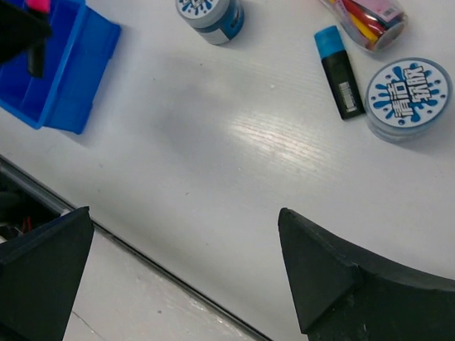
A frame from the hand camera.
(1) Give me the longest visible dimension of the blue-capped highlighter near (339, 70). Tell me briefly.
Solution: 10.6 cm end to end.
(2) If I'm looking through this camera, how far away is the item near (357, 1)? Tell me briefly.
Solution: Estimated at 32.3 cm.
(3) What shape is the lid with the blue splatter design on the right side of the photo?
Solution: Round
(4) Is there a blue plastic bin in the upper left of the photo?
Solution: Yes
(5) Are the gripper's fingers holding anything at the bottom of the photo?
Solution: No
